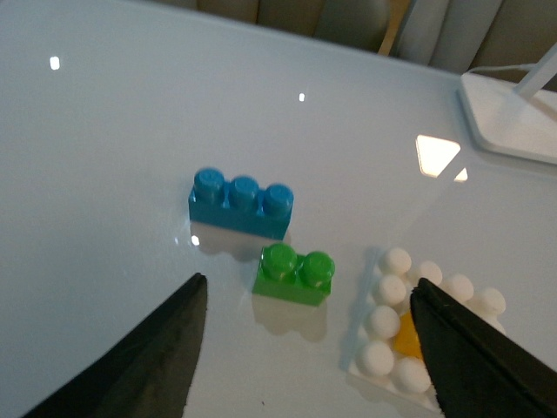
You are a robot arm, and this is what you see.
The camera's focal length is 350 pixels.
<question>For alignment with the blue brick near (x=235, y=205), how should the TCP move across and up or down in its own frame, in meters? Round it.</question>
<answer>You'd move 0.05 meters left and 0.08 meters down.</answer>
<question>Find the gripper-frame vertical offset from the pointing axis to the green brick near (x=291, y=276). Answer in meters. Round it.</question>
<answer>The gripper should go 0.12 meters down.</answer>
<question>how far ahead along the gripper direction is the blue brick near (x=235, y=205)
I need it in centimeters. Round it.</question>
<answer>19 centimeters ahead.</answer>
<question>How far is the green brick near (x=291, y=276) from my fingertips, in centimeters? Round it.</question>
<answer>approx 18 centimeters</answer>
